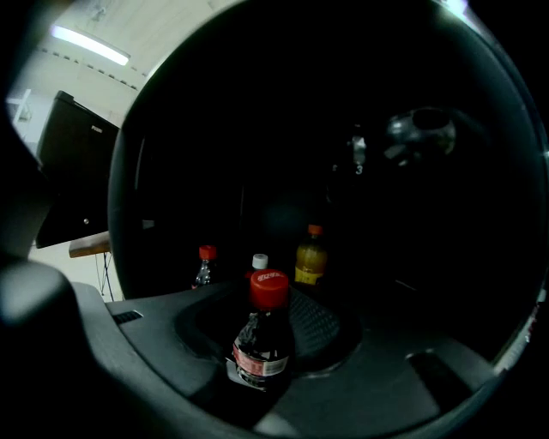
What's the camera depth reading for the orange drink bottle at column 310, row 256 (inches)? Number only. 9.4
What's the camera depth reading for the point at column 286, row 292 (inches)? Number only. 3.7
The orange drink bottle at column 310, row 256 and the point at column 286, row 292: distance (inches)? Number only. 6.3
